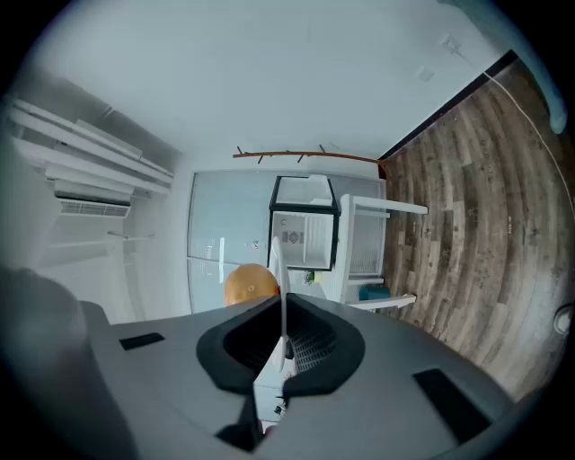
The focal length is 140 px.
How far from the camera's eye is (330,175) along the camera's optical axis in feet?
4.598

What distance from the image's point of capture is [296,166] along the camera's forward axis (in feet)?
4.603

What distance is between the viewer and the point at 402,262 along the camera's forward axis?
102.9 cm

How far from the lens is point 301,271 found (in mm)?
1368

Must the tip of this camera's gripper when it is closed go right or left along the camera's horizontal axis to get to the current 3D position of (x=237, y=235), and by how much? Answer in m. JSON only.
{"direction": "left", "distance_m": 0.530}

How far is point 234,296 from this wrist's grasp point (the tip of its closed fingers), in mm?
47

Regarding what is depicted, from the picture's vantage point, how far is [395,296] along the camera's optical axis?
3.407 ft

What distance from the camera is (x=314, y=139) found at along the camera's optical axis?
122.4cm

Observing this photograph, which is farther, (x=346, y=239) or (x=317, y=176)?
(x=317, y=176)

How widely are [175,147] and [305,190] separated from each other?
171.7cm

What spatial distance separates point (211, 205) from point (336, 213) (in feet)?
4.388

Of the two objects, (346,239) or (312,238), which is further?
(312,238)

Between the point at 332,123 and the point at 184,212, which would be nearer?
the point at 332,123

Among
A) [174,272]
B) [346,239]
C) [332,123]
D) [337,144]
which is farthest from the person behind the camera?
[174,272]

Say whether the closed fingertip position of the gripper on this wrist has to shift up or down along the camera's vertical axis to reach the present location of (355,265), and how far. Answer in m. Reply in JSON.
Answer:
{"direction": "down", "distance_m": 0.367}

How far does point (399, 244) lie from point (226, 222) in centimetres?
181.7

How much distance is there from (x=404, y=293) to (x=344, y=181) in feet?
4.208

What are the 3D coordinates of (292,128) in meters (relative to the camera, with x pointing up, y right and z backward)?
(0.906, 0.050, -1.072)

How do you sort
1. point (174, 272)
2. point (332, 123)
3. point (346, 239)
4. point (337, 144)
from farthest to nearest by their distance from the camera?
point (174, 272), point (337, 144), point (332, 123), point (346, 239)

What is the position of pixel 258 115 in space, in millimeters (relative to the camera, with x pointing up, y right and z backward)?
(921, -235, -915)

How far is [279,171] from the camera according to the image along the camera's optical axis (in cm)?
141.9

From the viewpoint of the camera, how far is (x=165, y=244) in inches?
56.52

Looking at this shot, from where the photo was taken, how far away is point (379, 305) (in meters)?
0.780

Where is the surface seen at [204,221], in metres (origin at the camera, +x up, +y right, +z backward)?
(0.071, -0.962, -1.440)

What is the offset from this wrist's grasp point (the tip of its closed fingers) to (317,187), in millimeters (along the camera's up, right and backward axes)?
(365, 244, -906)

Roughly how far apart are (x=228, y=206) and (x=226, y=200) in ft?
0.220

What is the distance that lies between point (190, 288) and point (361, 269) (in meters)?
2.090
